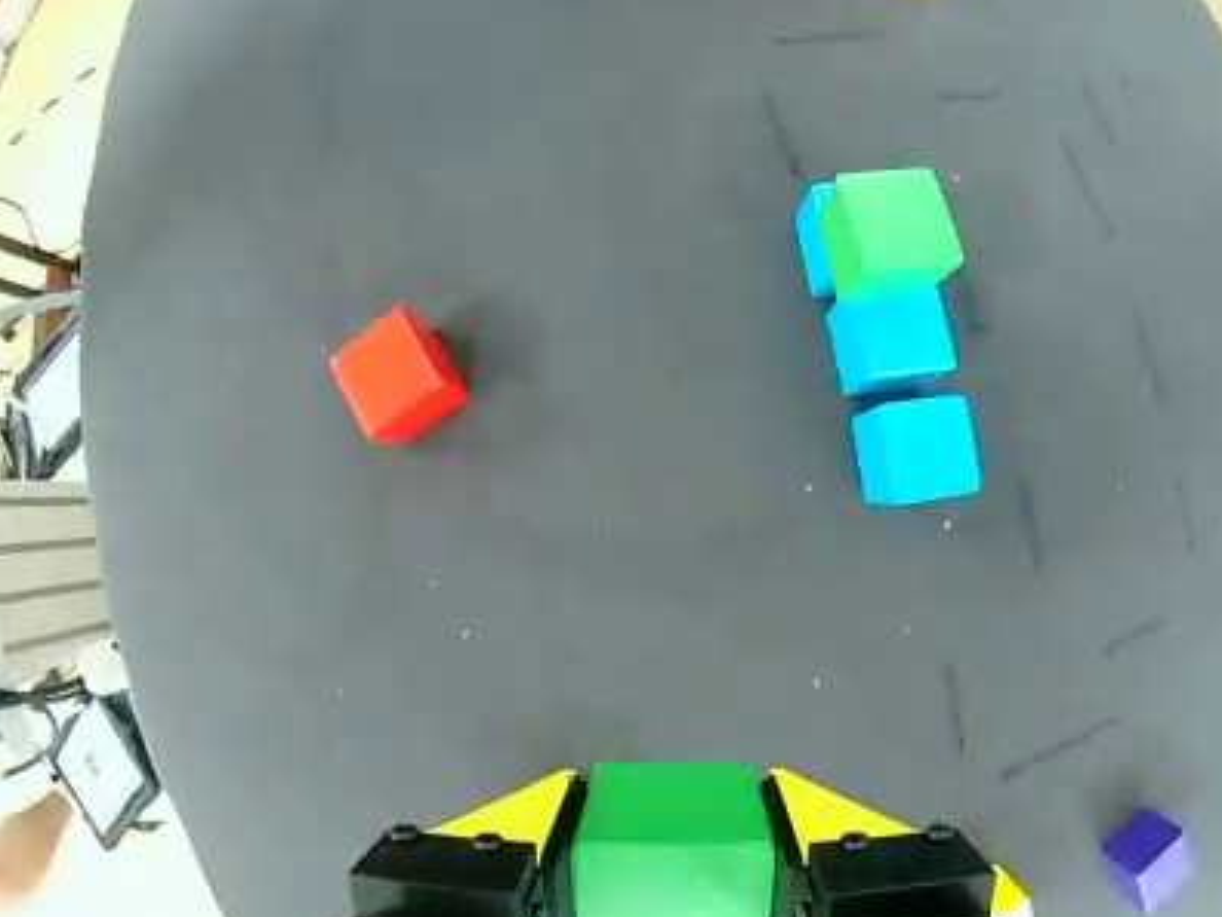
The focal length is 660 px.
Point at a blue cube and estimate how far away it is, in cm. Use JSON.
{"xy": [911, 443], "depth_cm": 18.3}
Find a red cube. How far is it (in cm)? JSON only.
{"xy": [399, 378], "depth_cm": 17.7}
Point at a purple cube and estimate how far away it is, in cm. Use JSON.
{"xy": [1146, 850], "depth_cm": 20.7}
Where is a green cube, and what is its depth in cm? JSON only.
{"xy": [671, 844], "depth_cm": 8.3}
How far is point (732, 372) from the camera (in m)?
0.209
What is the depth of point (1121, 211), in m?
0.207
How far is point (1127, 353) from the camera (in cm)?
21.1
